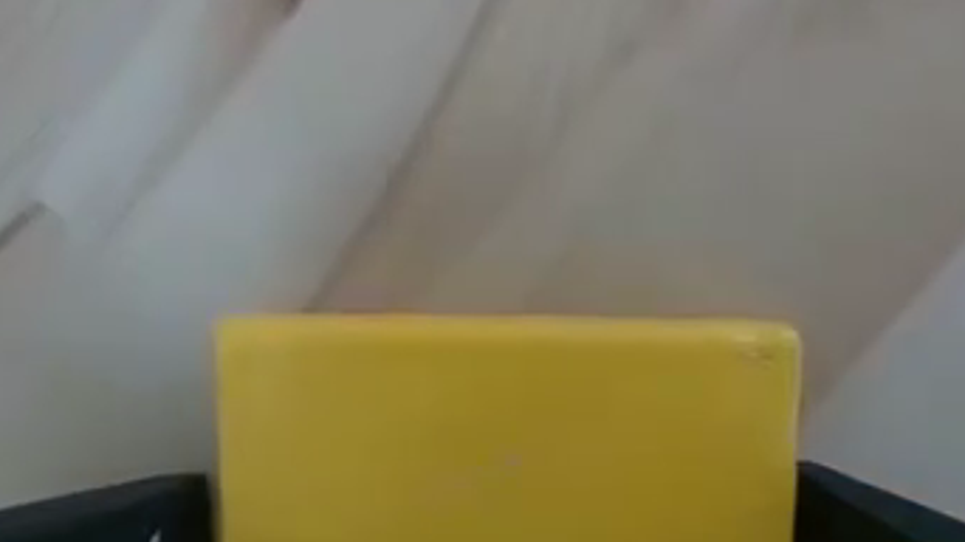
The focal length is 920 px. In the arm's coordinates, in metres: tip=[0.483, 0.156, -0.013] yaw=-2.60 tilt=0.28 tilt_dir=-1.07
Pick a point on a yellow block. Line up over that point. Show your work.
Yellow block: at (506, 455)
Going straight down, the gripper lands at: (480, 510)
Error right in the picture ≈ 0.000 m
Error up in the picture ≈ 0.012 m
Picture right, in the arm's axes = (cos(yaw), sin(yaw)) = (cos(-2.60), sin(-2.60)) = (-0.857, -0.516)
Picture up, in the arm's axes = (-sin(yaw), cos(yaw)) = (0.516, -0.857)
Move = error right × picture right + error up × picture up = 0.000 × (-0.857, -0.516) + 0.012 × (0.516, -0.857) = (0.006, -0.010) m
Target = tip + move = (0.483, 0.156) + (0.006, -0.010) = (0.489, 0.146) m
Length of the move = √(0.006² + (-0.010)²) = 0.012 m
Lined up to begin with (within 0.02 m)? 0.012 < 0.02, so yes
